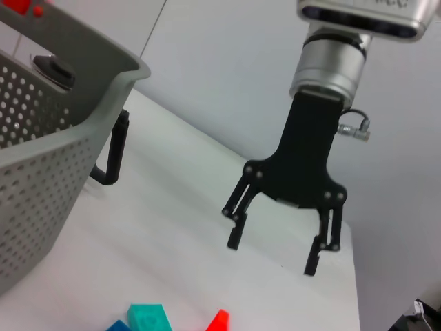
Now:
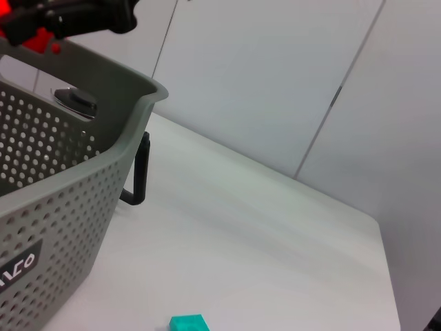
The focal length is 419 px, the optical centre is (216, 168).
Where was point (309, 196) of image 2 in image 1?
hidden
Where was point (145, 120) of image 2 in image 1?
[123, 98]
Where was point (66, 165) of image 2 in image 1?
[36, 135]
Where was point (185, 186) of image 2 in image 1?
[162, 171]
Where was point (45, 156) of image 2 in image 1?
[16, 124]
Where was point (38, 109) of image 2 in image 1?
[13, 73]
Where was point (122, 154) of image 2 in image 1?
[94, 131]
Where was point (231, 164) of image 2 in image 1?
[211, 154]
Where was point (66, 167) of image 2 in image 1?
[36, 137]
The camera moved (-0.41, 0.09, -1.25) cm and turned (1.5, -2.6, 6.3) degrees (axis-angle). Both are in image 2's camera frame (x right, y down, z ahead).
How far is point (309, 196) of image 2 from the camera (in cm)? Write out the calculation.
In image 1: hidden, so can't triangulate
Depth by eye ≈ 85.6 cm
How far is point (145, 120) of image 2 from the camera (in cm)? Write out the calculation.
In image 1: (123, 98)
Lens distortion: small
Without the rotation = (123, 98) rotated by (-1.5, 2.6, -6.3) degrees = (137, 119)
Parallax in x = 137 − 145 = -8 px, too small to triangulate
Depth by eye ≈ 32.8 cm
